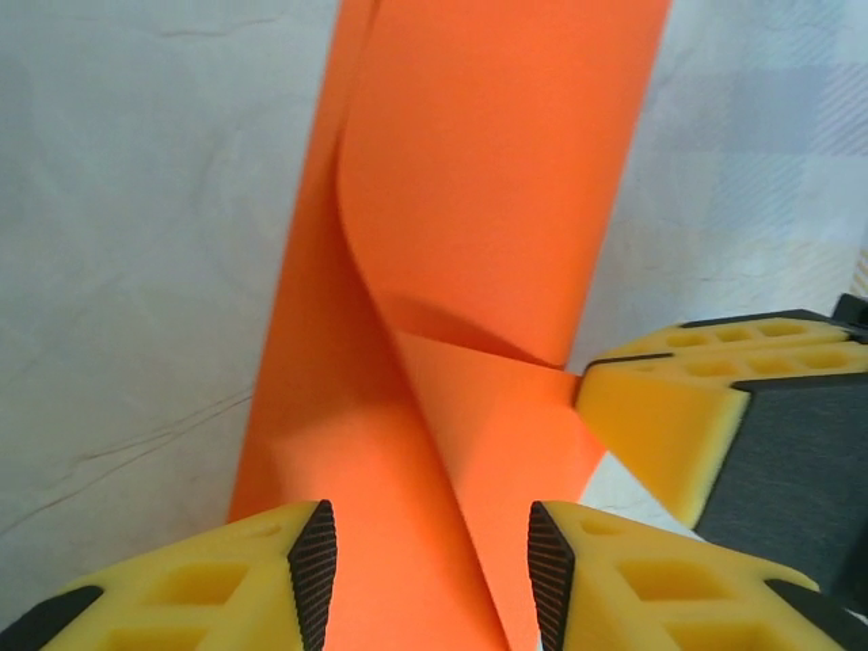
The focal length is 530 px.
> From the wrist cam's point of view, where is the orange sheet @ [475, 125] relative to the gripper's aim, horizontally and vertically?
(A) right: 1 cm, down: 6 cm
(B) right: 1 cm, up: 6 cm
B
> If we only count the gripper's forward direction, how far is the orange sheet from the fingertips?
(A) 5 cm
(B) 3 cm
A
